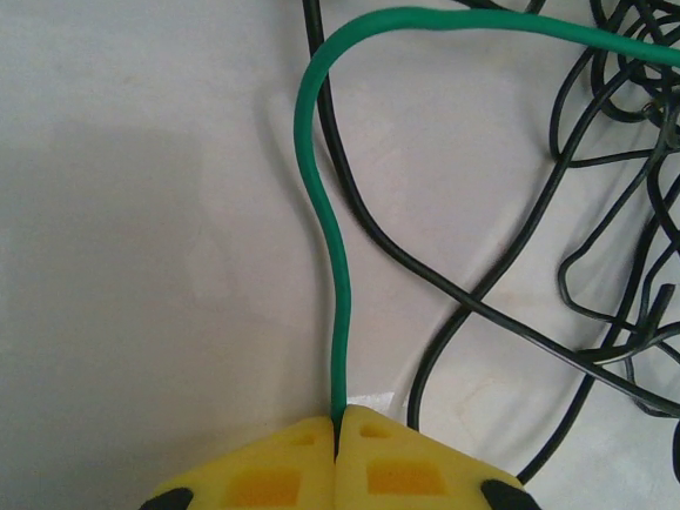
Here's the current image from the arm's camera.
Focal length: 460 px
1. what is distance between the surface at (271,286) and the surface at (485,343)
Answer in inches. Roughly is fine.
2 inches
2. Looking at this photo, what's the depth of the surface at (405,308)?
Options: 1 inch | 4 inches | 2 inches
4 inches
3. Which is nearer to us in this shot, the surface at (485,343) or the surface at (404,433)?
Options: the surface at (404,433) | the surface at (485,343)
the surface at (404,433)
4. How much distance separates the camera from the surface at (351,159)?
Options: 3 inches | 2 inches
3 inches
